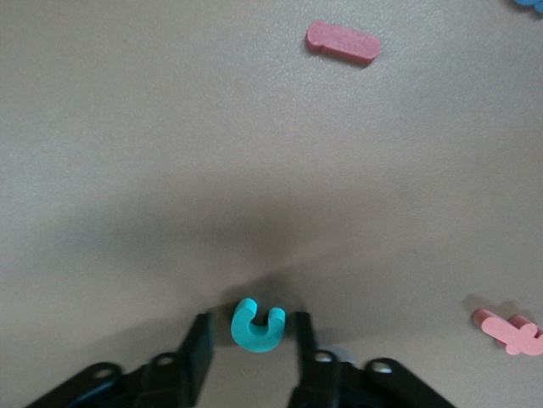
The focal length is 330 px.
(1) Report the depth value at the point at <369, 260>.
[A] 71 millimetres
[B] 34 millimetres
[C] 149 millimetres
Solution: [C] 149 millimetres
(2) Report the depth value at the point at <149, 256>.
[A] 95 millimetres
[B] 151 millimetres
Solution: [B] 151 millimetres
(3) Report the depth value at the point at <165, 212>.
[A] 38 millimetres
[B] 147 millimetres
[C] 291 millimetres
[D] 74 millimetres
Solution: [B] 147 millimetres
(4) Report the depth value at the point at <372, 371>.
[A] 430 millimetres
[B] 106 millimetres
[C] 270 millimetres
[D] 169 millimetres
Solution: [B] 106 millimetres
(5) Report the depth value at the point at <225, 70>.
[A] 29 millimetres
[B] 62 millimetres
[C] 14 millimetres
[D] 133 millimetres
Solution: [D] 133 millimetres
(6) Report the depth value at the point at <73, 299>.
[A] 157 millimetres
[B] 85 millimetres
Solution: [A] 157 millimetres
